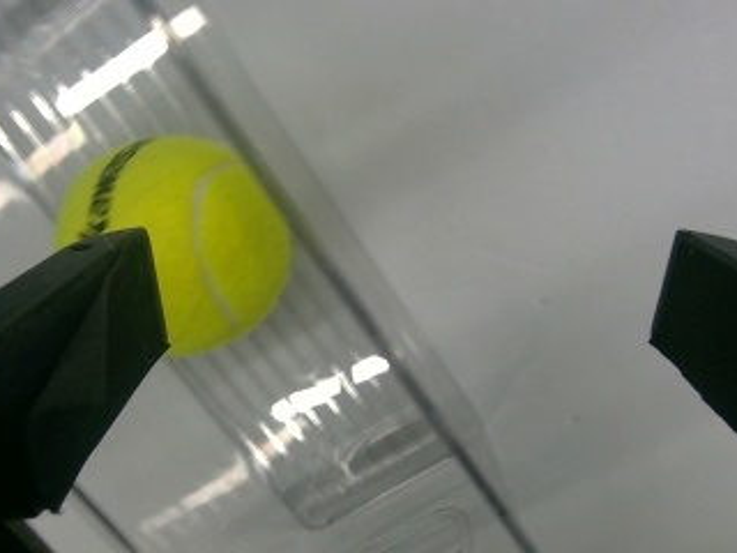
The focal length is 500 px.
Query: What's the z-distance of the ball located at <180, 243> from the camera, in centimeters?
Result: 13.3
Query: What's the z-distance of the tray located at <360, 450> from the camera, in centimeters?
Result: 21.5
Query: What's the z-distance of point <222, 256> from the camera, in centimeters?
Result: 13.7
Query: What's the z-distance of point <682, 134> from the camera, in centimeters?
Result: 17.9
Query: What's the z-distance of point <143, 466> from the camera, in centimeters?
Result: 22.0
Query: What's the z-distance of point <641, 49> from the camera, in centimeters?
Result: 17.2
